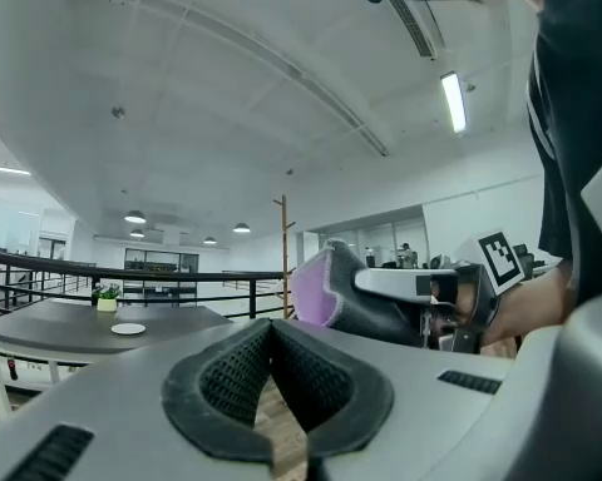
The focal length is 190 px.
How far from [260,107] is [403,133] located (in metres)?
2.817

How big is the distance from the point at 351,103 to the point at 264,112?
145.8cm

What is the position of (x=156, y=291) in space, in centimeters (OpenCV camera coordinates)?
(-603.9, 229.6, 654.9)

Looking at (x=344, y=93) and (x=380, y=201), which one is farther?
(x=380, y=201)

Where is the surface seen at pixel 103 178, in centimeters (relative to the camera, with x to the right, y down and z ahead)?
(-518.6, -160.1, 325.0)

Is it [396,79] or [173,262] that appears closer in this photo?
[396,79]

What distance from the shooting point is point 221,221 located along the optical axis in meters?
7.142

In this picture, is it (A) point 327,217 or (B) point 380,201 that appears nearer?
(B) point 380,201

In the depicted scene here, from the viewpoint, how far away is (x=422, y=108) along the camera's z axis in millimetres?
2639

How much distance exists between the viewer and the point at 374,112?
9.206 feet

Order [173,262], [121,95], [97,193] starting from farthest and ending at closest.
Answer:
[173,262] → [97,193] → [121,95]

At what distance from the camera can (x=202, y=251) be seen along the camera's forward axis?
678.2 centimetres

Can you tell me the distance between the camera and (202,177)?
179.35 inches

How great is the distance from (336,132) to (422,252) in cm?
403.7

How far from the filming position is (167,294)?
6759 mm

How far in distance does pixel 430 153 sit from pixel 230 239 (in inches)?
268.69

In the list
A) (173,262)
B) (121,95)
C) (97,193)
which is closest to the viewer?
(121,95)

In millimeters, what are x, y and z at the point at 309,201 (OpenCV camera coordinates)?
(245, -1120, 5338)

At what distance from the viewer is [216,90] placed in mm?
2189

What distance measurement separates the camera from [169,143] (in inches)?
120.35

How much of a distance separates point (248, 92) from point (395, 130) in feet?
9.231

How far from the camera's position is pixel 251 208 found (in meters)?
6.719

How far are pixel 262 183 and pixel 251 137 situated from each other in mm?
2039
